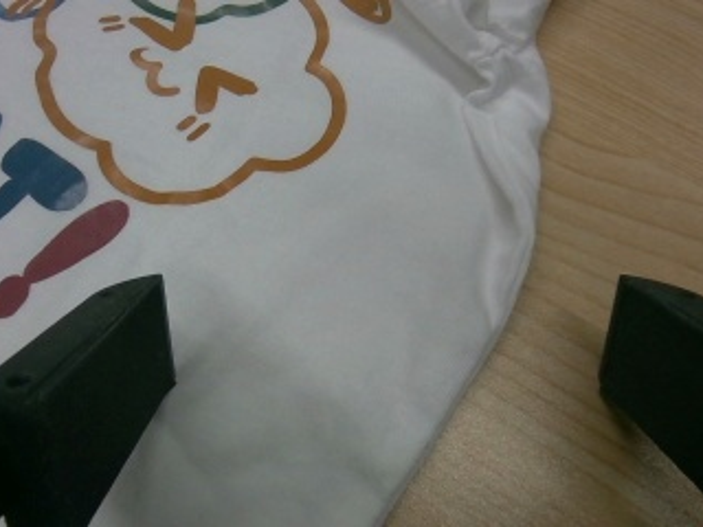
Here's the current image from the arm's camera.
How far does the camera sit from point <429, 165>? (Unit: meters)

About 0.124 m.

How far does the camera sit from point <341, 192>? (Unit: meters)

About 0.120 m.

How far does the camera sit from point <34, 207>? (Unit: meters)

About 0.117 m.

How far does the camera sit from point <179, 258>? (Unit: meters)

About 0.111 m.

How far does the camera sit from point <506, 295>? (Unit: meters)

About 0.107 m.

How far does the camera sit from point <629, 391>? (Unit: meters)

About 0.083 m.

